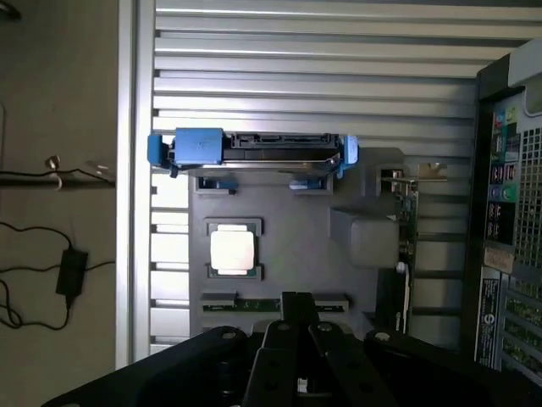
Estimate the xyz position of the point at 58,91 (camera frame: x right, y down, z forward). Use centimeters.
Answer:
(-77.5, -42.6, 120.9)

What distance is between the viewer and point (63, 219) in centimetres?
122.3

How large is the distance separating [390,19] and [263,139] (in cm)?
25.1

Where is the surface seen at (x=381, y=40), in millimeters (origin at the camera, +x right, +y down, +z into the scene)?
(114, -171, 339)

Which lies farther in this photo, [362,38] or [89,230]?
[89,230]

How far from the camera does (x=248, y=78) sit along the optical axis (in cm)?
34.4

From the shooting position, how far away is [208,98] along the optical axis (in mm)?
344

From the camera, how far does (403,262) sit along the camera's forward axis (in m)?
0.27

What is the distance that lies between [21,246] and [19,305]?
0.746 feet

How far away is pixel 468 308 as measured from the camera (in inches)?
12.98

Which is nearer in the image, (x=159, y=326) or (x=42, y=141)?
(x=159, y=326)

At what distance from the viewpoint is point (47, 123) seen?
121.5 centimetres

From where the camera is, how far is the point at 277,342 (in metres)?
0.10

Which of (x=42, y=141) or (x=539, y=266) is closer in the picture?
(x=539, y=266)

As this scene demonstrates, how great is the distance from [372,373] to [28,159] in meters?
1.49

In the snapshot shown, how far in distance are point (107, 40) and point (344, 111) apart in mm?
1197

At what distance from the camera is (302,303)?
14.0 centimetres
